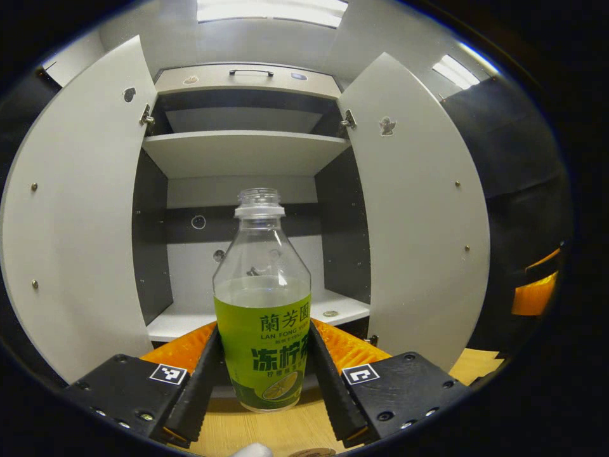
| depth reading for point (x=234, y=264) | 0.105 m |
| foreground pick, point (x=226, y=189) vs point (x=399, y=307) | Point (x=399, y=307) |
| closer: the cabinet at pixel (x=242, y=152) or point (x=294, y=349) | Point (x=294, y=349) |
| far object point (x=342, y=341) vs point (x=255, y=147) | Point (x=255, y=147) |
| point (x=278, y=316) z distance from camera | 0.096 m |
